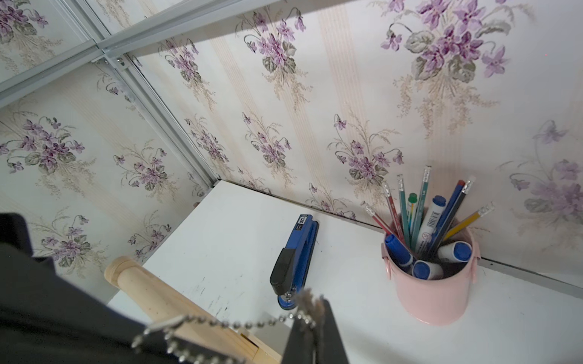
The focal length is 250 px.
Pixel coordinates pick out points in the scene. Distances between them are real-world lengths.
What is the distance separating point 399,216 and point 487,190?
4.38 inches

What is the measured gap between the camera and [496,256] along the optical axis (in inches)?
14.01

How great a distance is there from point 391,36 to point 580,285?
0.374m

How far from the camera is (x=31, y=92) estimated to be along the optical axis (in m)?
0.518

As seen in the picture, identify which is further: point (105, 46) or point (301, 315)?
point (105, 46)

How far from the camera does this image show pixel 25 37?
0.495m

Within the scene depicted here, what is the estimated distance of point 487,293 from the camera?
0.324m

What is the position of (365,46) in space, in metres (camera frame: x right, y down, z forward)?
(0.084, -0.143, 0.273)

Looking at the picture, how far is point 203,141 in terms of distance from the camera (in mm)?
680

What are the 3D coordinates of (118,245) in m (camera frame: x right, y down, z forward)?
(-0.427, 0.145, 0.675)

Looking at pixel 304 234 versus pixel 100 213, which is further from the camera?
pixel 100 213

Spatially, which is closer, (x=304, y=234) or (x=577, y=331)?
(x=577, y=331)

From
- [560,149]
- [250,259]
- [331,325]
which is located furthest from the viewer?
[250,259]

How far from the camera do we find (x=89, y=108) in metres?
0.584

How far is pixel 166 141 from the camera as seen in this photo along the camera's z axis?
2.335 feet

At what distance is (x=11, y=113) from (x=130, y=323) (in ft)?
2.171

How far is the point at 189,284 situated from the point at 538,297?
56.5 centimetres

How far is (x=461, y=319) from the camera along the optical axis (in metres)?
0.318

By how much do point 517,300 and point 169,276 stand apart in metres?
0.610

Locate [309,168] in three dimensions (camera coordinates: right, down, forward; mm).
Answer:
(37, -25, 487)

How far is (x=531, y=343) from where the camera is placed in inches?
10.91

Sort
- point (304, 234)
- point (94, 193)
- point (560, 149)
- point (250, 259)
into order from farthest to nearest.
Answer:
point (94, 193)
point (250, 259)
point (304, 234)
point (560, 149)

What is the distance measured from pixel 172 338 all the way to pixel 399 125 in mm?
315
